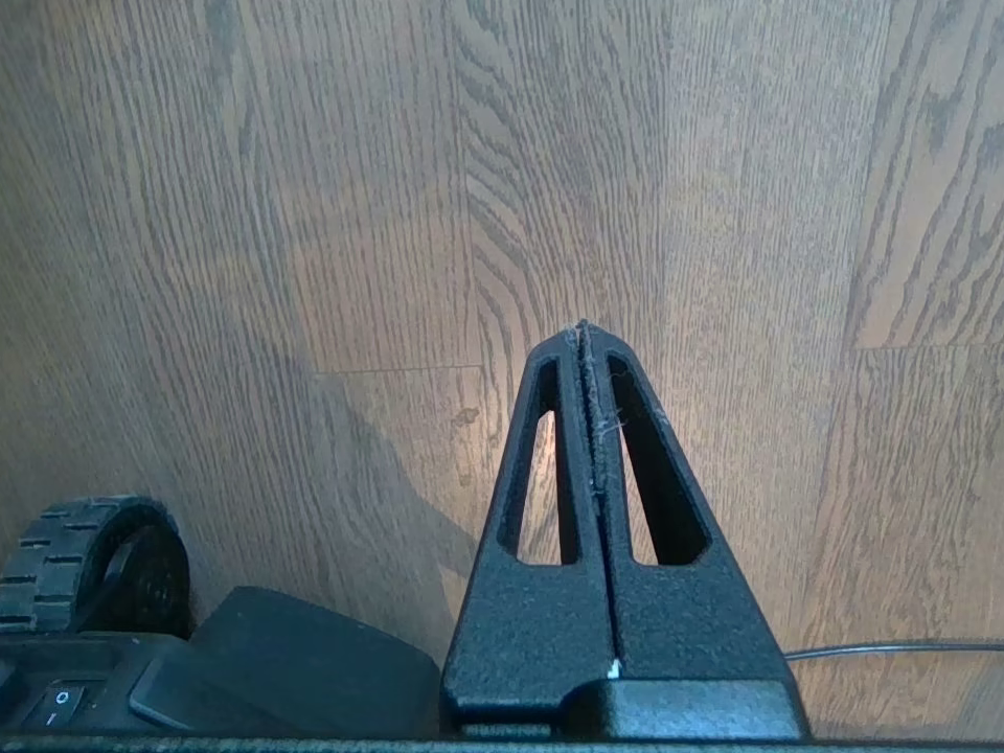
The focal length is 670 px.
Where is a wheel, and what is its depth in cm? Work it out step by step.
Position in the image: (101, 537)
Edges: (5, 563), (186, 564)
Apparent span = sqrt((186 - 5)**2 + (564 - 563)**2) = 181 px
Real span ~ 12.1 cm
Distance = focal length * real span / apparent span = 670 * 12.1 / 181 = 44.8 cm
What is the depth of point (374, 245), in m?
0.444
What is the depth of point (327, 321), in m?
0.468
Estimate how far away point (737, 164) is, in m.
0.415
